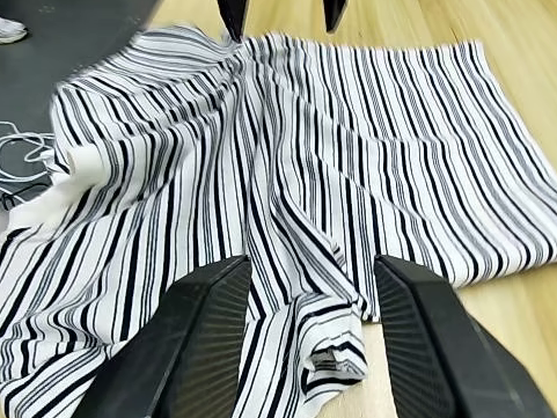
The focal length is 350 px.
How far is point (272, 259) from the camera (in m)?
0.20
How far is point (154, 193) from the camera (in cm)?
22.9
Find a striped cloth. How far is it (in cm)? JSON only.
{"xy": [308, 158], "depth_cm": 25.7}
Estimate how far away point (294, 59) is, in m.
0.34
